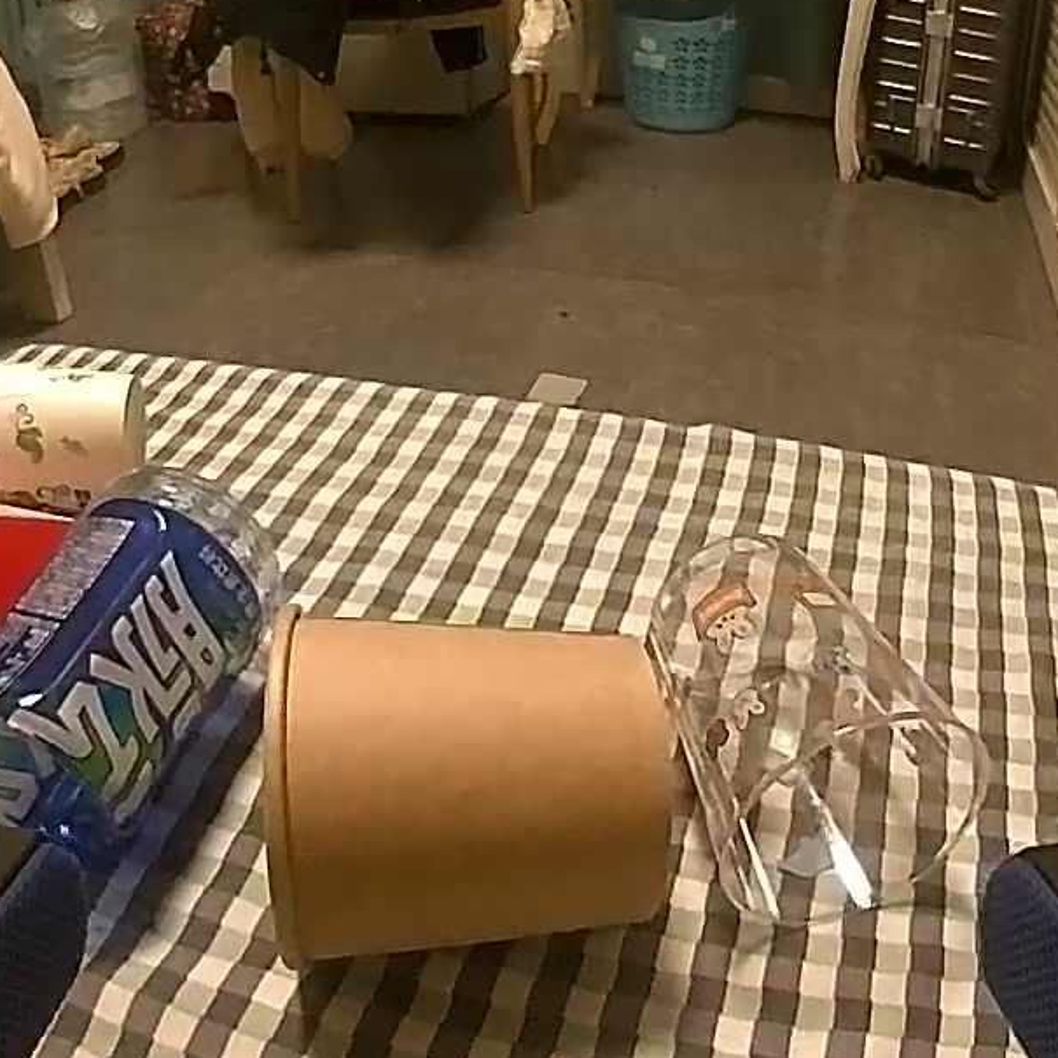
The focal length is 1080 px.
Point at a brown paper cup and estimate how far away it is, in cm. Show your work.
Position in the image: (455, 782)
Opposite edges: (263, 787), (672, 780)
Size in pixels = sqrt((672 - 263)^2 + (787 - 780)^2) = 409 px
Physical size: about 8.8 cm
Depth = focal length * physical size / size in pixels = 1080 * 8.8 / 409 = 23.2 cm
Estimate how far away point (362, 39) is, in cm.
233.0
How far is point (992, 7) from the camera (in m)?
1.903
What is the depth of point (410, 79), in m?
2.382
